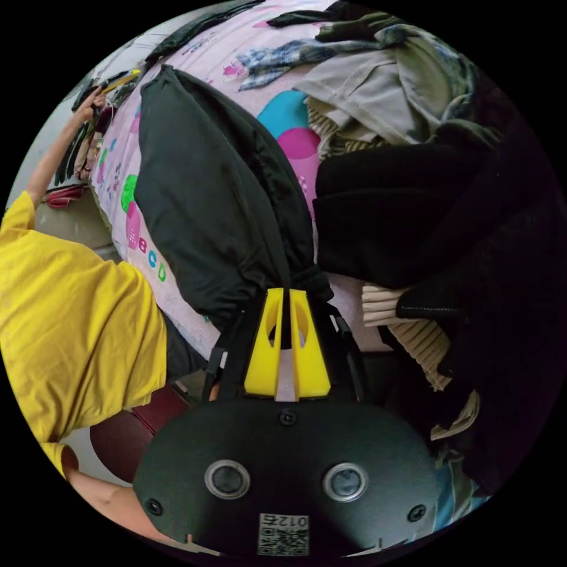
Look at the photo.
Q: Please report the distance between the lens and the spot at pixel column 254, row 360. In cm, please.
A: 6.9 centimeters.
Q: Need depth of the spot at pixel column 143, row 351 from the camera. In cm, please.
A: 28.9 centimeters.
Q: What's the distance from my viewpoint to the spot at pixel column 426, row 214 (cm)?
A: 10.1 centimeters.
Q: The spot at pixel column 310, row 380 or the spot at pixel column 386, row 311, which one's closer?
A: The spot at pixel column 310, row 380.
